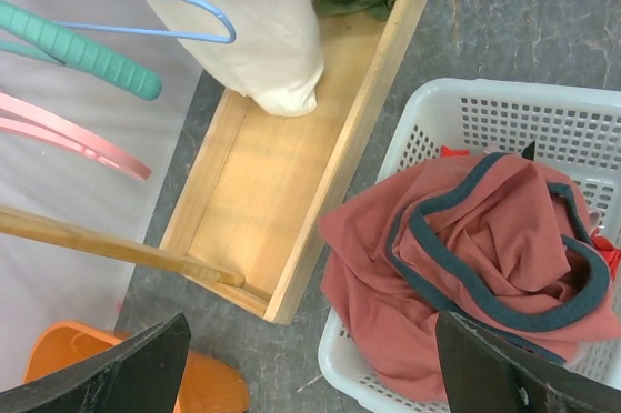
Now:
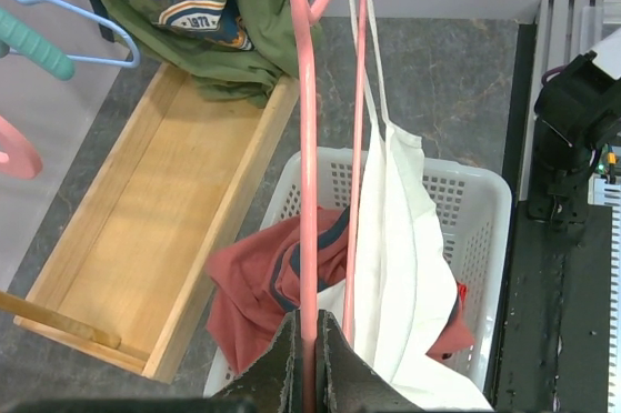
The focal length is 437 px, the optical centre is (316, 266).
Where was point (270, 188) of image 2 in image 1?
[390, 120]
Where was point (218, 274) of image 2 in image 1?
[330, 237]
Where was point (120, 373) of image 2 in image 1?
[245, 311]
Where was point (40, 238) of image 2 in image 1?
[171, 175]
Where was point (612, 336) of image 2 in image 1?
out of view
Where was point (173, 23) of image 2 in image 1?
out of view
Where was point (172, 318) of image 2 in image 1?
[290, 265]
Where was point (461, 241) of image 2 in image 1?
out of view
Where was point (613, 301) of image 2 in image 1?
out of view
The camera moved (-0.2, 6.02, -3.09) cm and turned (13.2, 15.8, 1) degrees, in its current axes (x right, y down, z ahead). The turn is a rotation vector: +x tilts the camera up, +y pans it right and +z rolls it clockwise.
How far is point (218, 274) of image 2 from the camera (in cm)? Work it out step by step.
Same point in image 1: (330, 237)
Lens distortion: small
Without the rotation = (330, 237) rotated by (-13.2, -15.8, -1) degrees = (207, 341)
Shift in y = 341 − 274 = 67 px
Pixels from centre = 341 − 266 = 75 px
Depth = (focal length × move down − pixels from centre × move ahead) / shift = (437 × 6.02 − 75 × (-3.09)) / 67 = (2630.74 − (-231.75)) / 67 = 2862.49 / 67 = 42.7 cm
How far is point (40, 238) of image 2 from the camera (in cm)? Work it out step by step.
Same point in image 1: (171, 175)
Lens distortion: small
Without the rotation = (171, 175) rotated by (-13.2, -15.8, -1) degrees = (24, 276)
Shift in y = 276 − 238 = 38 px
Pixels from centre = 276 − 266 = 10 px
Depth = (focal length × move down − pixels from centre × move ahead) / shift = (437 × 6.02 − 10 × (-3.09)) / 38 = (2630.74 − (-30.9)) / 38 = 2661.64 / 38 = 70.0 cm
